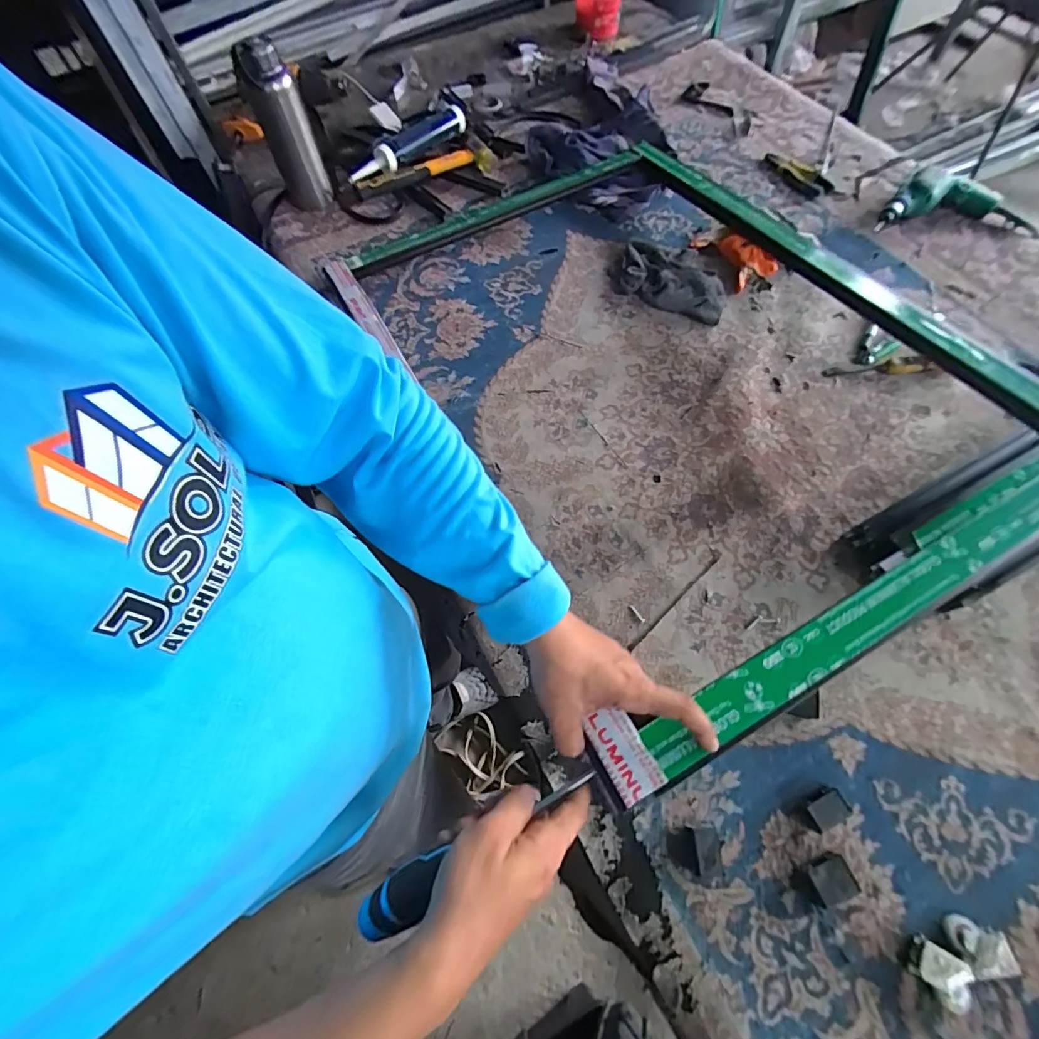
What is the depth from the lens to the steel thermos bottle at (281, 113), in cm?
84.8
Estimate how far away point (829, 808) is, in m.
0.475
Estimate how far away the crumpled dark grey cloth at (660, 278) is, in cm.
81.8
